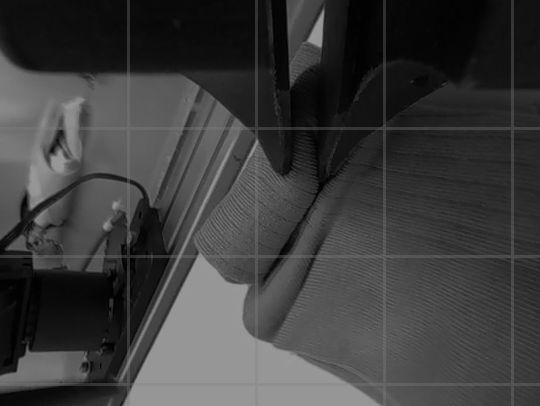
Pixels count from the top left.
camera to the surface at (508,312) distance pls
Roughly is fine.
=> 10 cm.
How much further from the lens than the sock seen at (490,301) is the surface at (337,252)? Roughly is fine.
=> 4 cm.
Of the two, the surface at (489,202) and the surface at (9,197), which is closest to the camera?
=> The surface at (489,202).
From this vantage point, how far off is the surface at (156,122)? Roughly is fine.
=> 36 cm.
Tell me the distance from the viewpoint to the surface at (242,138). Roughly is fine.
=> 24 cm.
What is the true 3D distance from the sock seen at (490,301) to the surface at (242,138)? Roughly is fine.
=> 16 cm.
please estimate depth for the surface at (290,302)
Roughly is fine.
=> 16 cm.
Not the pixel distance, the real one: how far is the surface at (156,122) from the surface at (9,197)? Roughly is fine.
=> 72 cm.
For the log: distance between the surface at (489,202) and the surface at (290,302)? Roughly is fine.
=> 8 cm.
